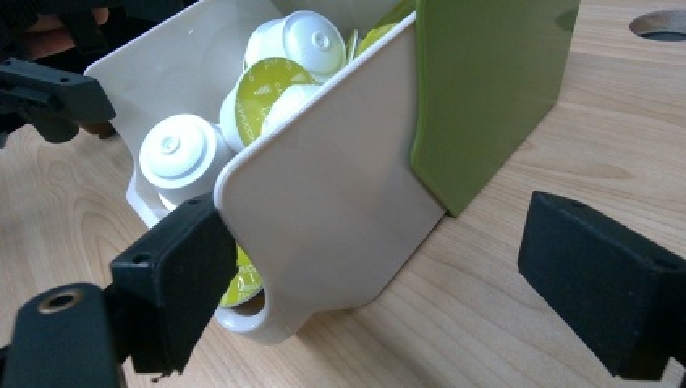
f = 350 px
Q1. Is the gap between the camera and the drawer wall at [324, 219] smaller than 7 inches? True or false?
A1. True

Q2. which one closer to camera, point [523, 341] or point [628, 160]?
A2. Point [523, 341]

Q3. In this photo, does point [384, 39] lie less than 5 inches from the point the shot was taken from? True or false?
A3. True

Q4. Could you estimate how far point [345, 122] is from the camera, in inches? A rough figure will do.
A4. Approximately 4 inches

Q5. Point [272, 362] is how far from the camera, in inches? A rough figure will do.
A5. Approximately 6 inches

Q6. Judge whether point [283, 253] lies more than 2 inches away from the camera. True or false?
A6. True

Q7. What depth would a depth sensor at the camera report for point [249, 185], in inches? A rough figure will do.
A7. Approximately 3 inches

